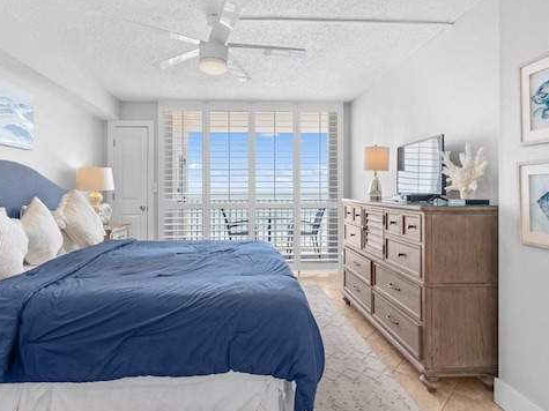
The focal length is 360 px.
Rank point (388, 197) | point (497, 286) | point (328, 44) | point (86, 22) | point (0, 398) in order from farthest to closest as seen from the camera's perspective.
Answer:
point (388, 197) > point (328, 44) > point (86, 22) > point (497, 286) > point (0, 398)

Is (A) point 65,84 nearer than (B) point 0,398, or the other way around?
(B) point 0,398

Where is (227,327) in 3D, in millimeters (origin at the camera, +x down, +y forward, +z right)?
(574, 1668, -227)

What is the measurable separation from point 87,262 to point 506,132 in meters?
2.73

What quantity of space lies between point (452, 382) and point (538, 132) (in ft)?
5.37

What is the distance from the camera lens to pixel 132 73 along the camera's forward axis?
3949mm

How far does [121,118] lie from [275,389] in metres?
4.69

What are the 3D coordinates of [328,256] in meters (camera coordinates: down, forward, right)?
(0.77, 5.39, 0.80)

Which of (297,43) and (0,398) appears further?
(297,43)

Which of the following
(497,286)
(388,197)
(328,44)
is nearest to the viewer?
(497,286)

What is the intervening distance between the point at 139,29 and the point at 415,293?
297 centimetres

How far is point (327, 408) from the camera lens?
2.09m

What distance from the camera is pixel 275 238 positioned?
5350mm

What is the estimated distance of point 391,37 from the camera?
3243 millimetres

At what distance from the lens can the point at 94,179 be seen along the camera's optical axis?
4097 mm

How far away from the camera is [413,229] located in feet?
8.19

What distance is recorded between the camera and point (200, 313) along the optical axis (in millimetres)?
1665

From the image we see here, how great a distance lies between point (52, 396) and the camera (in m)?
1.66

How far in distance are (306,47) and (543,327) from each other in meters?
2.78

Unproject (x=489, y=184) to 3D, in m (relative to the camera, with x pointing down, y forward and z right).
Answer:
(-0.15, 2.62, 1.51)

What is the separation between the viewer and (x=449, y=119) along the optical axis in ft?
10.1

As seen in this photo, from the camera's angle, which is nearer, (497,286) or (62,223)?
(497,286)

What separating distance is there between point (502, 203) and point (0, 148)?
150 inches
